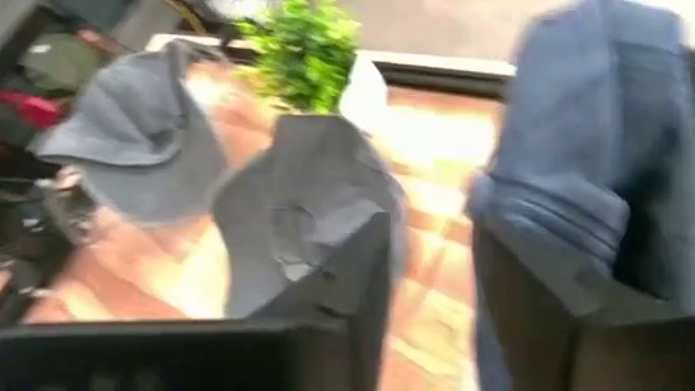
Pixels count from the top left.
> how far is the small green plant at (303, 40) from the grey hat at (136, 138) in real life
In cm, please.
Straight line: 32.5 cm.
> Distance from camera: which is greater, the small green plant or the grey hat at (136, 138)?
The grey hat, I'd say.
> Would you mind estimating how wide the grey hat at (136, 138) is? In cm, please.
About 16.9 cm, judging by the image.
